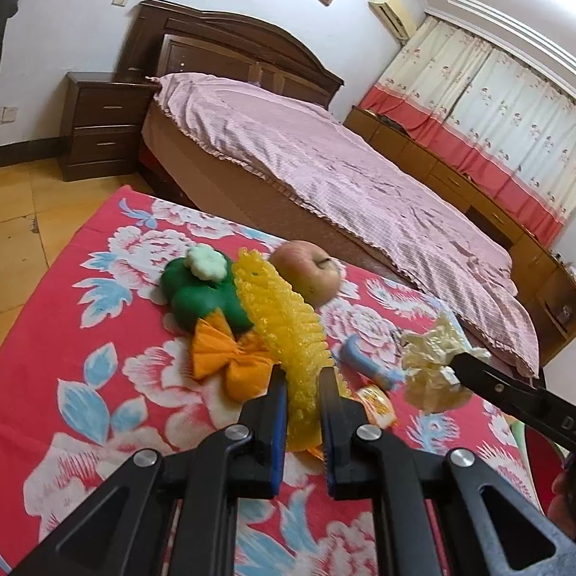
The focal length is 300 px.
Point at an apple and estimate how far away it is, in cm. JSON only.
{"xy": [301, 263], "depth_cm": 26.8}
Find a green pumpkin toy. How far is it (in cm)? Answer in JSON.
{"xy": [197, 283], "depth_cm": 23.1}
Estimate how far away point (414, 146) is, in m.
2.730
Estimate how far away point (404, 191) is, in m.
1.516
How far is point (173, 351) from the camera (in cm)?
20.9
